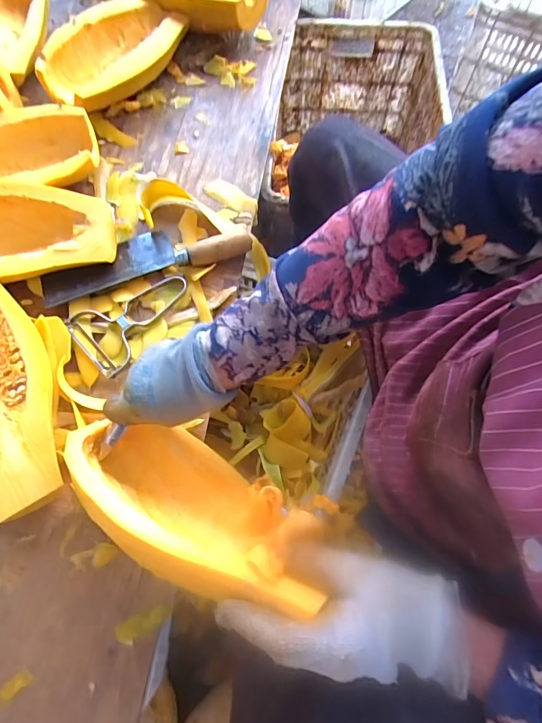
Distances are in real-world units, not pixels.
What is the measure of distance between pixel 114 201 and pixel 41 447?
1.168ft

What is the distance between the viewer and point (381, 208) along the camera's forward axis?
0.265 meters

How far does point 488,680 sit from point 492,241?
0.945 feet

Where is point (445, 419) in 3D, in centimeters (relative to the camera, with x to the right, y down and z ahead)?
(14.7, 4.9, 33.0)

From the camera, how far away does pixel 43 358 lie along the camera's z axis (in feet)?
1.369

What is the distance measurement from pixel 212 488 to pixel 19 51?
768 mm

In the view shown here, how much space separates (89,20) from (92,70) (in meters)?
0.062

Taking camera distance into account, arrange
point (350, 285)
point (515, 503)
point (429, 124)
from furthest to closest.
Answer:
point (429, 124)
point (350, 285)
point (515, 503)

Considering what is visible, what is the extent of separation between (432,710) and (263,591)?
0.503ft

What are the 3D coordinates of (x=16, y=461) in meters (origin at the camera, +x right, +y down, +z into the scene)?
(-0.251, 0.098, 0.386)

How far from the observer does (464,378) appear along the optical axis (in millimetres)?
326

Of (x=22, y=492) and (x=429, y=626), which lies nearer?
(x=429, y=626)

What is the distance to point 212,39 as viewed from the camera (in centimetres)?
67.1

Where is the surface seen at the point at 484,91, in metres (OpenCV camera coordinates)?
(0.548, -0.694, 1.003)

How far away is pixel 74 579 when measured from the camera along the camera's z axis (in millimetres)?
386

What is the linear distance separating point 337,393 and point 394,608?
38.1cm

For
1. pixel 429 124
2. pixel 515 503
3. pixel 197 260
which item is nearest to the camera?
pixel 515 503

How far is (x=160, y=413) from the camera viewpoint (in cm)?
35.8

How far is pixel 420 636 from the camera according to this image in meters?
0.267

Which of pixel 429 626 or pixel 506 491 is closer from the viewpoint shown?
pixel 506 491

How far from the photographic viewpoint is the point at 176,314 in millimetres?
494

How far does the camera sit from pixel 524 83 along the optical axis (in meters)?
0.216
